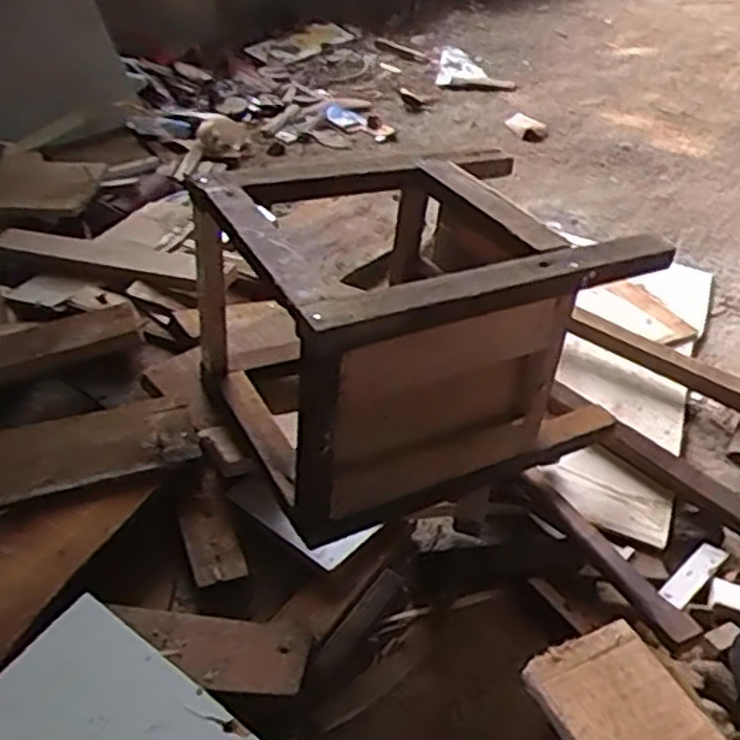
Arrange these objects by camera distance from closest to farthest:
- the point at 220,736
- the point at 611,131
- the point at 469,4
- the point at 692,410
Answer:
the point at 220,736 < the point at 692,410 < the point at 611,131 < the point at 469,4

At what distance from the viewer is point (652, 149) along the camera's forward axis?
4.913ft

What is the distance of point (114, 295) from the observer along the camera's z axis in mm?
963

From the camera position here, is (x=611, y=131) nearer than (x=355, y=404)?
No

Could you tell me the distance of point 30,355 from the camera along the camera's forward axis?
851 mm

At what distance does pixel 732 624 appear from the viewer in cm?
69.5

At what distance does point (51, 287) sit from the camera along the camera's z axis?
3.188 feet

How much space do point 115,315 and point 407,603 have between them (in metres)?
0.449

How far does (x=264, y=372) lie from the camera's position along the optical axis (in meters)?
0.823

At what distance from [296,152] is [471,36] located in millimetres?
739

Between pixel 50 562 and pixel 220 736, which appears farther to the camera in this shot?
pixel 50 562

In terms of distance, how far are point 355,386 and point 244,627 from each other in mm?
216

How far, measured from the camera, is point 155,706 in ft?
1.884

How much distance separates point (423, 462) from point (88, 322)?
41.9 cm

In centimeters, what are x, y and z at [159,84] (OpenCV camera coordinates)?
(-39.0, -53.0, 150.8)

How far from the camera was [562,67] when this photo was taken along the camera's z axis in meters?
1.803

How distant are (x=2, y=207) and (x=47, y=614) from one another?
2.260 feet

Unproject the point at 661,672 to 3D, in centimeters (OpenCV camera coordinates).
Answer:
(14.2, 14.8, 39.8)

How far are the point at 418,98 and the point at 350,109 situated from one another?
175 millimetres

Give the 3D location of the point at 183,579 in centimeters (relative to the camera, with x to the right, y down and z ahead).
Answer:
(-16.1, 18.1, 70.7)

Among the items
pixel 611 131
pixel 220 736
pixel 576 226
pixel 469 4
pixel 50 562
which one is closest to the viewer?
pixel 220 736

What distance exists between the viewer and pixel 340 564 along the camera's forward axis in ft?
2.280

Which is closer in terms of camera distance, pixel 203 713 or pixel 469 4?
pixel 203 713
